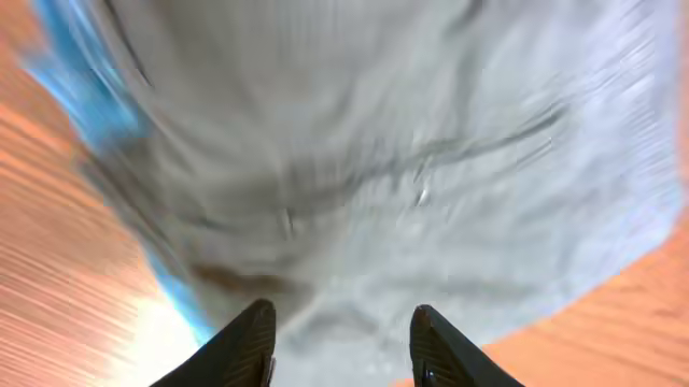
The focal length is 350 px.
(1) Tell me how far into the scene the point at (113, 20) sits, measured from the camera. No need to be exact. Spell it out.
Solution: one hundred eighty-six millimetres
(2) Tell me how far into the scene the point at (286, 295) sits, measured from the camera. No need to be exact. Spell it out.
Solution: two hundred thirty-six millimetres
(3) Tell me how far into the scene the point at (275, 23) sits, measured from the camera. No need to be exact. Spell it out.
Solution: one hundred ninety-seven millimetres
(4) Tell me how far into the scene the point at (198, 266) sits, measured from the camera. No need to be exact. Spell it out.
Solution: two hundred twenty-three millimetres
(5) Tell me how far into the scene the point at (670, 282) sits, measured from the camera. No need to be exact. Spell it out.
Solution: two hundred ninety-three millimetres
